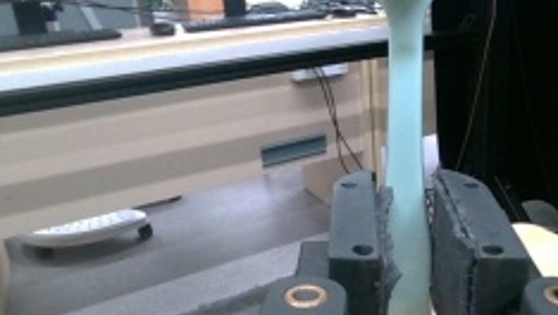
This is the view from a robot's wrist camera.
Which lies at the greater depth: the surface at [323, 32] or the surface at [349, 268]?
the surface at [323, 32]
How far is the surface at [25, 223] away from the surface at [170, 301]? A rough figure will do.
0.5 m
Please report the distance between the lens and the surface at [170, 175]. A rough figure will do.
1.6 m
